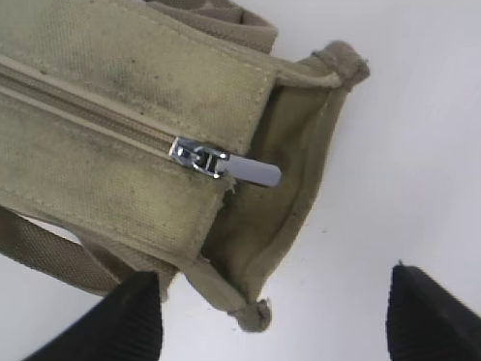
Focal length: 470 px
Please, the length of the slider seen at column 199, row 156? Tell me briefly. It's 1.7 inches long.
